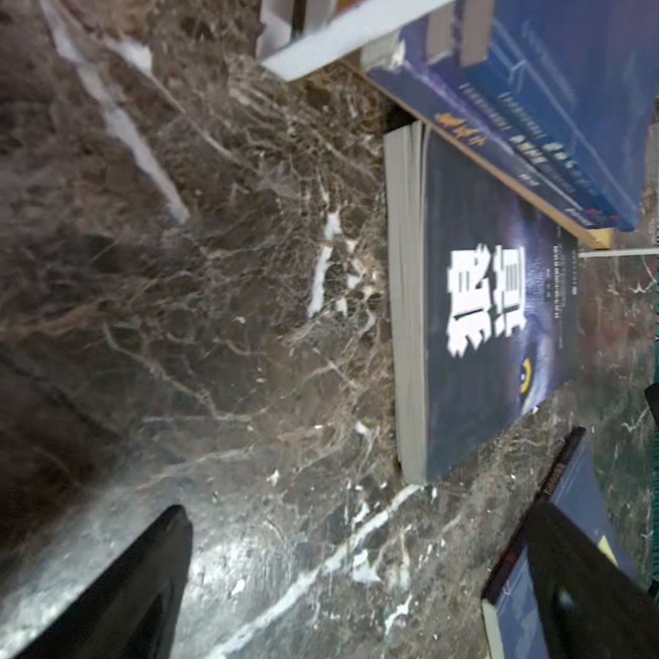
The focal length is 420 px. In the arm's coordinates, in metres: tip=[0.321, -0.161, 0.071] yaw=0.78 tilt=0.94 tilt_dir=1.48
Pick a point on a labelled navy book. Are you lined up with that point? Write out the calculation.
Labelled navy book: pixel (482, 258)
Spot straight below the gripper: (227, 472)
Gap right in the image ≈ 0.128 m
Gap up in the image ≈ 0.074 m
Image right, in the arm's axes = (cos(yaw), sin(yaw)) = (cos(0.78), sin(0.78)) = (0.711, 0.703)
Image up, in the arm's axes = (-sin(yaw), cos(yaw)) = (-0.703, 0.711)
Move = gap right · image right + gap up · image up = 0.128 · (0.711, 0.703) + 0.074 · (-0.703, 0.711) = (0.039, 0.143) m
New position = tip + move = (0.321, -0.161) + (0.039, 0.143) = (0.360, -0.018) m
Length of the move = √(0.039² + 0.143²) = 0.148 m
Lined up (within 0.02 m)? 0.148 ≥ 0.02, so no
